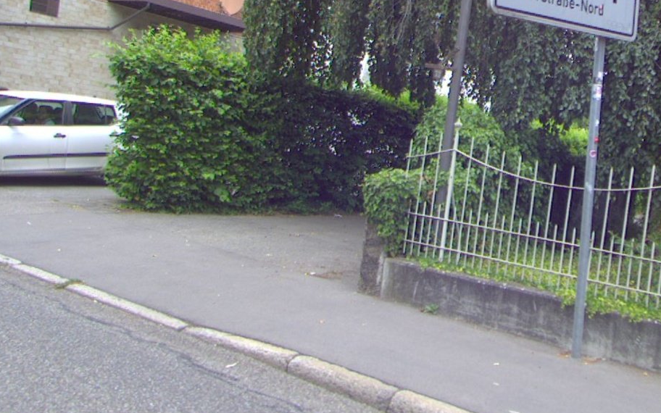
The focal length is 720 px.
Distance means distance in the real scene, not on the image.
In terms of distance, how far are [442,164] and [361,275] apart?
1.73m

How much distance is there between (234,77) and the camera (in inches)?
464

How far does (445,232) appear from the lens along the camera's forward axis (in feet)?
24.9

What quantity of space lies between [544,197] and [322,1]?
4.12 meters

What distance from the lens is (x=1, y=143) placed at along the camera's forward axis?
1215cm

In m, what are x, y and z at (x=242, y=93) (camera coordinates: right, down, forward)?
(-1.34, -1.75, 11.86)

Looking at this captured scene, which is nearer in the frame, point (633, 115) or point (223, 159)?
point (633, 115)

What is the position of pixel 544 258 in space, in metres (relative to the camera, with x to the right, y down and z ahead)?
(2.78, 0.66, 9.02)

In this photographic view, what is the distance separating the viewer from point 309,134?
12.7 meters

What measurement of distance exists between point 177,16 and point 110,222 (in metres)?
10.2

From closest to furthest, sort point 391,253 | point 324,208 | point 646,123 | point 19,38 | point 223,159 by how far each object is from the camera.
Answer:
1. point 391,253
2. point 646,123
3. point 223,159
4. point 324,208
5. point 19,38

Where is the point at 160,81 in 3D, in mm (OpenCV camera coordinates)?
(-2338, -1722, 10798)

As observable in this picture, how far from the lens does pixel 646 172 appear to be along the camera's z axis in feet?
27.7

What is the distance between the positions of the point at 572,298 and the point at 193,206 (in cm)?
703

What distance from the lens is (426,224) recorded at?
7.06 meters

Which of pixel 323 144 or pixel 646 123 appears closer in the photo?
pixel 646 123

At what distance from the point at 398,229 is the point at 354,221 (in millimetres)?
5656

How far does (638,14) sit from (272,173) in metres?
7.91

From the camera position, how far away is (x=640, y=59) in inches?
320

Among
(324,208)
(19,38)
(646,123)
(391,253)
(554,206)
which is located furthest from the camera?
(19,38)

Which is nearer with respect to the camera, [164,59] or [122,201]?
[164,59]

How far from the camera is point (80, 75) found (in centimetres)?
1760

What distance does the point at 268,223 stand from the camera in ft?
36.8
